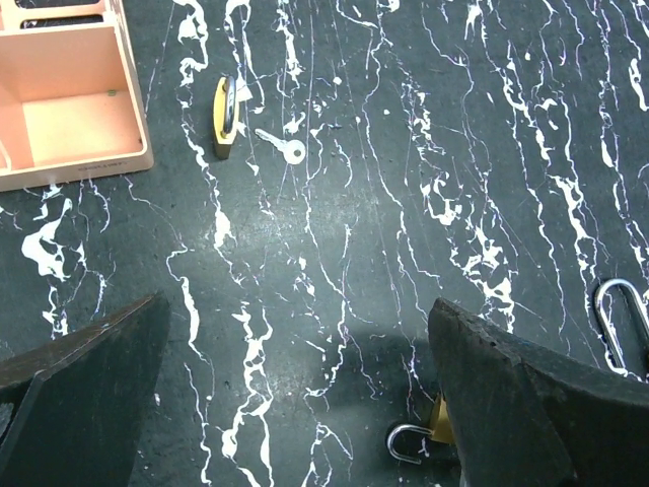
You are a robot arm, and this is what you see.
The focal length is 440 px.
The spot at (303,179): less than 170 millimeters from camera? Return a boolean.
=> False
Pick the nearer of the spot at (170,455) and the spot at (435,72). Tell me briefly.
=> Looks like the spot at (170,455).
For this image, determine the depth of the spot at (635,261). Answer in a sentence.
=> The camera is 434 millimeters from the spot at (635,261).
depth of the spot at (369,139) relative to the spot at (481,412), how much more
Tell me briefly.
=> 263 millimeters farther.
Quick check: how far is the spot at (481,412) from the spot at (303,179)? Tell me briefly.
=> Looks like 268 millimeters.
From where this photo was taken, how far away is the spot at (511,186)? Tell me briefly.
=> Somewhere near 402 millimeters.
